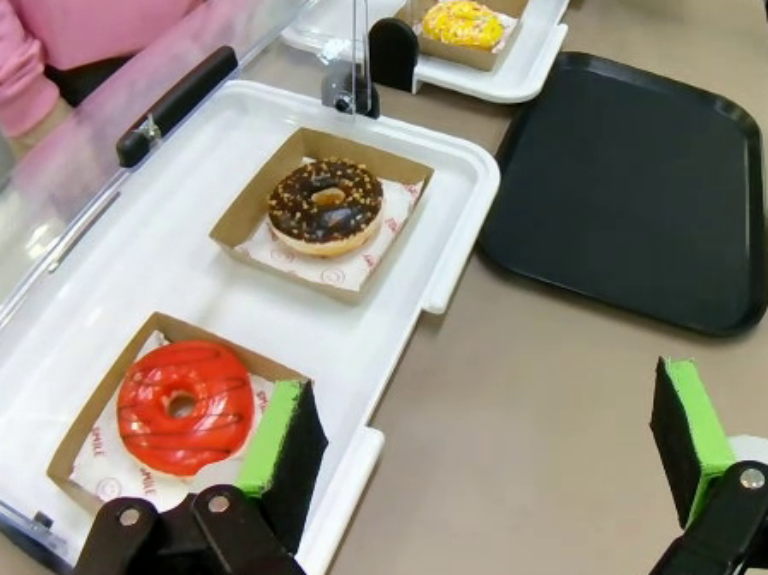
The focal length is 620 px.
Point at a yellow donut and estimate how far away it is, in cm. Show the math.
Position in the image: (454, 23)
Edge pixels: (425, 17), (501, 28)
Size in the image = sqrt((501 - 425)^2 + (28 - 17)^2) = 77 px
Real size: about 8.8 cm
Depth = focal length * real size / size in the image = 620 * 8.8 / 77 = 70.9 cm
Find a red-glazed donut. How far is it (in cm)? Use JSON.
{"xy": [187, 394], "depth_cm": 35.7}
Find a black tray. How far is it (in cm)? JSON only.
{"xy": [628, 206], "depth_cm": 55.9}
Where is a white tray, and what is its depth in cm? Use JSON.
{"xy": [146, 259], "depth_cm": 46.5}
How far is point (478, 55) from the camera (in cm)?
66.6
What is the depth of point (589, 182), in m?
0.58
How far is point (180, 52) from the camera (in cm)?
34.4
